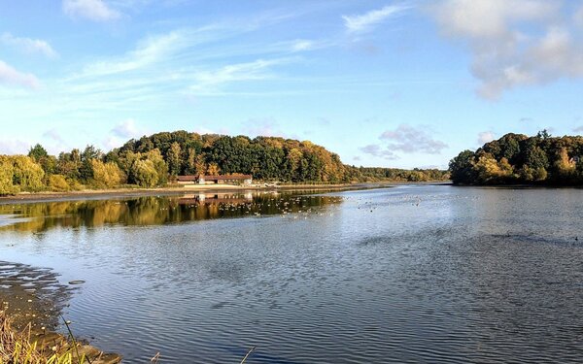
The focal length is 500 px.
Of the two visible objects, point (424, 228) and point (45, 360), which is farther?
point (424, 228)

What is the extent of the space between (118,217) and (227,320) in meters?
40.2

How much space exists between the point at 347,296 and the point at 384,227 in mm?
22436

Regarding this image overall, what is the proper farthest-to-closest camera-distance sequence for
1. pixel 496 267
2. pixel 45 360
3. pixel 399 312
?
pixel 496 267 → pixel 399 312 → pixel 45 360

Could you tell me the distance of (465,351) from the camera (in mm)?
11305

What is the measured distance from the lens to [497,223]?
3919 cm

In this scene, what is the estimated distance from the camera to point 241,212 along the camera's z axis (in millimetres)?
57969

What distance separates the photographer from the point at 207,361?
11.0 m

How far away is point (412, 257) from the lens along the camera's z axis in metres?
23.8

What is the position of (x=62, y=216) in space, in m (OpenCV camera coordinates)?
(-23.70, 3.62, 51.38)

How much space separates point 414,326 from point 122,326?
25.8 ft

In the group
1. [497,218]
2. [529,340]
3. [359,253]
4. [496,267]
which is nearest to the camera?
[529,340]

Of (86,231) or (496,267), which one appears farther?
(86,231)

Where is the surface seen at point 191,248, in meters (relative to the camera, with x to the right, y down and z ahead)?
(-5.69, 3.83, 28.36)

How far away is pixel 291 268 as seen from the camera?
856 inches

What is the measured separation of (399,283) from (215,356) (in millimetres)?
8892

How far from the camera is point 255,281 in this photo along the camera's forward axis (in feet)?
62.9

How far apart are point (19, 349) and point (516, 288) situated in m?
15.6

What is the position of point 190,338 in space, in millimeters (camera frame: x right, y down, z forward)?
(-2549, 3965, 12570)

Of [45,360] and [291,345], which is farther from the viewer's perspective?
[291,345]

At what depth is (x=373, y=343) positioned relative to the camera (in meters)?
12.0

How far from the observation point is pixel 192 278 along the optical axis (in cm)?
2003

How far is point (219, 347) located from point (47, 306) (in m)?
7.08
